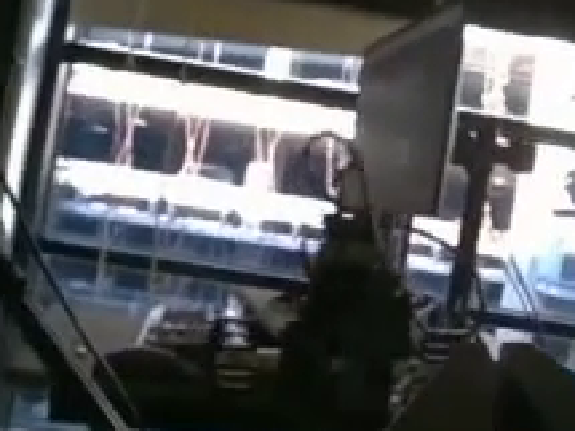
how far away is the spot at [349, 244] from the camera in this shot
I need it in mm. The depth of the spot at [349, 244] is 642 millimetres.
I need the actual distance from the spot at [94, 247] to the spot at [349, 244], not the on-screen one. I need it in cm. The actual distance between the spot at [94, 247] and the spot at [349, 244] is close to 309 centimetres.
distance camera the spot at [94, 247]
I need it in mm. The distance from the camera to the spot at [94, 247] is 3625 millimetres.
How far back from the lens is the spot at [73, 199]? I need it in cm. The spot at [73, 199] has a depth from the camera of 364 centimetres.
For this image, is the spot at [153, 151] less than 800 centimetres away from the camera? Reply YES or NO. YES
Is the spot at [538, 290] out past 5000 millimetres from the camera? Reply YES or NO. NO
